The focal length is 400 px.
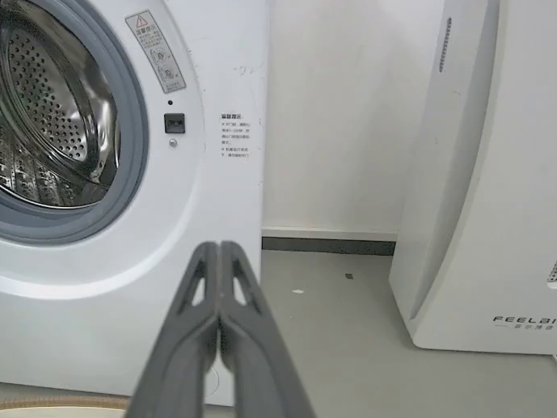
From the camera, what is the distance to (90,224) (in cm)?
48.2

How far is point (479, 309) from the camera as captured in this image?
73.3cm

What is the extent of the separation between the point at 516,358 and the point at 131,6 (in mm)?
863

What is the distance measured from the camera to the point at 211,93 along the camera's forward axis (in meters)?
0.396

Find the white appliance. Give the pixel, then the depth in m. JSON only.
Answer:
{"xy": [504, 185], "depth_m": 0.612}

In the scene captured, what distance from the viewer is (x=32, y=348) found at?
56.1cm

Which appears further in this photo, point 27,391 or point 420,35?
point 420,35

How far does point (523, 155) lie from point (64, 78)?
0.790 m

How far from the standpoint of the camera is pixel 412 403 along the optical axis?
693 mm

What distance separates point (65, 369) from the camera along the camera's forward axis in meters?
0.581

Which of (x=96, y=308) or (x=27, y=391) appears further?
(x=27, y=391)

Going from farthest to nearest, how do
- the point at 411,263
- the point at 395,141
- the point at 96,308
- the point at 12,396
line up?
the point at 395,141
the point at 411,263
the point at 12,396
the point at 96,308

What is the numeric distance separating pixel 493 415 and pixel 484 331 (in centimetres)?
14.2

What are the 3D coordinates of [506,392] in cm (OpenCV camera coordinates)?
(38.7, 31.5, 72.5)

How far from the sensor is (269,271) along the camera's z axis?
3.295 feet

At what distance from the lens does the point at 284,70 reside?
34.26 inches

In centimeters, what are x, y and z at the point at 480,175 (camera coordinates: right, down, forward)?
(27.8, -4.7, 60.8)

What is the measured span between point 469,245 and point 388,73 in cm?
40.1
